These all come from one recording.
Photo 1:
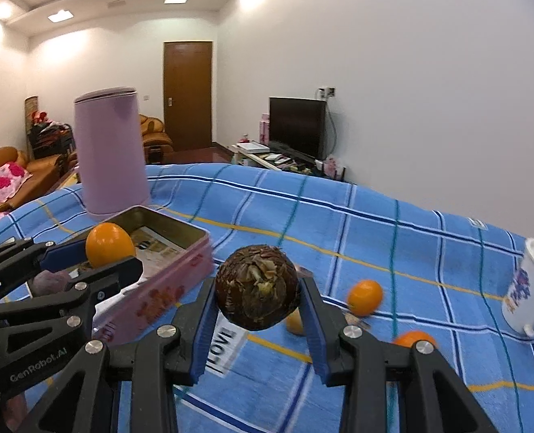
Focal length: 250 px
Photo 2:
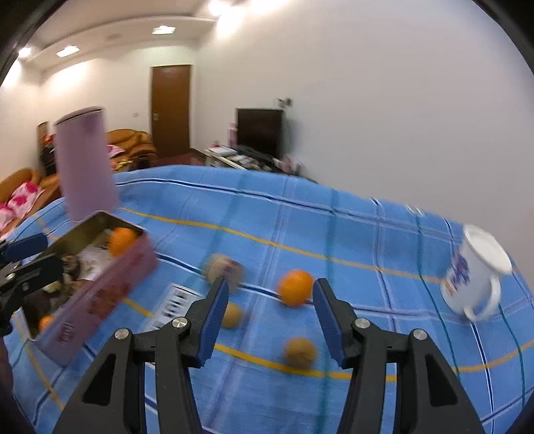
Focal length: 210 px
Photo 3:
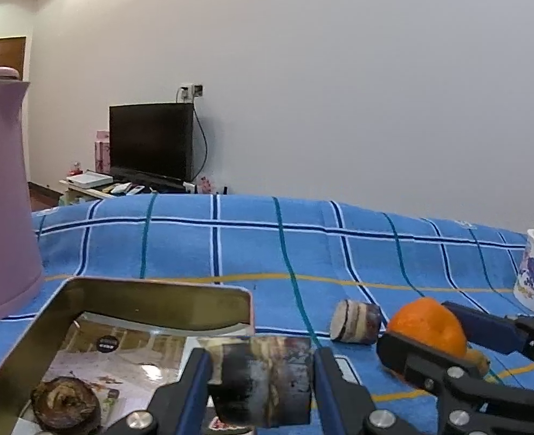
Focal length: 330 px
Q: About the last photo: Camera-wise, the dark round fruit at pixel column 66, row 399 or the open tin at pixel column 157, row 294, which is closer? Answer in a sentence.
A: The dark round fruit is the nearer one.
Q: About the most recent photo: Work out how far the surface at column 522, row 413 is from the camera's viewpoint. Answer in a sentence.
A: Its depth is about 7.3 centimetres.
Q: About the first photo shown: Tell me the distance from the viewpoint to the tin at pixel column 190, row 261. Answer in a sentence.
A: I'd say 23.7 centimetres.
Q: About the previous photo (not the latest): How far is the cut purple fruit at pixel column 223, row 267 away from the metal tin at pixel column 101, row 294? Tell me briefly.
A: About 13.7 centimetres, straight-line.
